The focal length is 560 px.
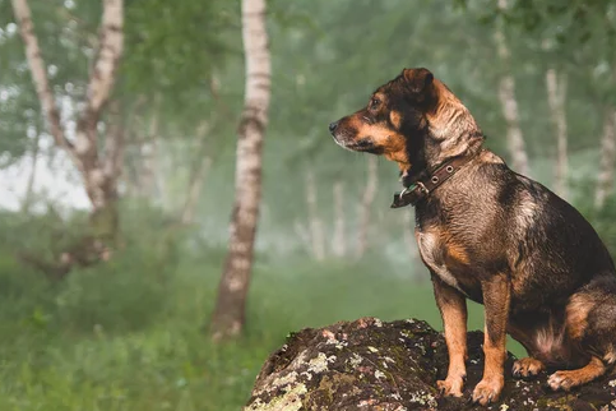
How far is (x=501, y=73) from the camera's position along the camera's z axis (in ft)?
55.9

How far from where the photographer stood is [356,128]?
2841 mm

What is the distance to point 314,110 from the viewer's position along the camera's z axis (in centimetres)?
2130

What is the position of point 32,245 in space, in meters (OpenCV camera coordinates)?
(-5.39, 0.79, 10.95)

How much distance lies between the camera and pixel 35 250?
34.6ft

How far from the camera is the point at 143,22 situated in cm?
1166

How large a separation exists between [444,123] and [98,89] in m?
9.35

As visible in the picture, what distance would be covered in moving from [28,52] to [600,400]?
11818 mm

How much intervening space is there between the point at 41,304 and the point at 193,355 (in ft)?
10.0

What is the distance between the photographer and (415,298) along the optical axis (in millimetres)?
16745

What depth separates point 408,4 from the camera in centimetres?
2050

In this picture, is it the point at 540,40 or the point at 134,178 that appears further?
the point at 134,178

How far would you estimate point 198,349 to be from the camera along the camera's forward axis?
786cm

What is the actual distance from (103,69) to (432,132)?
943 cm

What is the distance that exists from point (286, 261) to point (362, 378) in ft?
104

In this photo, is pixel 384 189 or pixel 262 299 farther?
pixel 384 189

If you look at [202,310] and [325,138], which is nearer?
[202,310]

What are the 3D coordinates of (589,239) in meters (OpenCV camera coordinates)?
(1.43, 0.17, 2.80)

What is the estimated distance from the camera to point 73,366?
6651mm

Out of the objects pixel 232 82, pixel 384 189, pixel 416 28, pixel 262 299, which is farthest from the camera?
pixel 384 189

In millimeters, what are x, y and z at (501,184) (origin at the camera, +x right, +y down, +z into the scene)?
(941, -102, 2688)

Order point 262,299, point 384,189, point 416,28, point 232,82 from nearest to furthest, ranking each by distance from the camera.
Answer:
point 262,299, point 416,28, point 232,82, point 384,189

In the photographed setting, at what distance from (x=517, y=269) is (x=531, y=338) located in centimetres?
49
